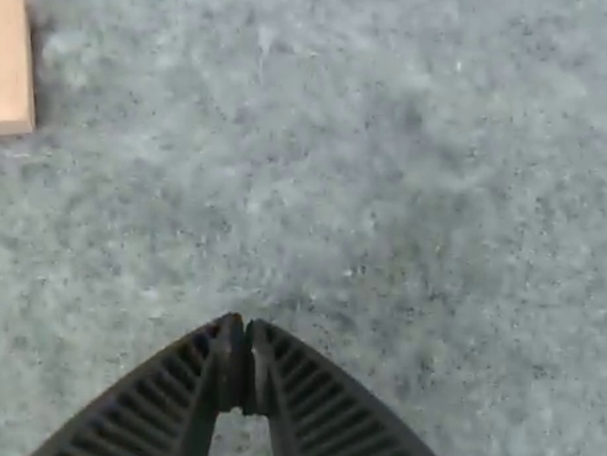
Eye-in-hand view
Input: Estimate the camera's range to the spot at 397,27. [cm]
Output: roughly 19.7 centimetres
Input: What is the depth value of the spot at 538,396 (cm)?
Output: roughly 17.4 centimetres
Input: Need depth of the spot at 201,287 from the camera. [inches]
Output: roughly 6.1 inches
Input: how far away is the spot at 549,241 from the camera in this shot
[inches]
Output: roughly 7.5 inches
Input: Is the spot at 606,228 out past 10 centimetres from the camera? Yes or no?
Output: yes
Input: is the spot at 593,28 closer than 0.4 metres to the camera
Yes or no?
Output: yes
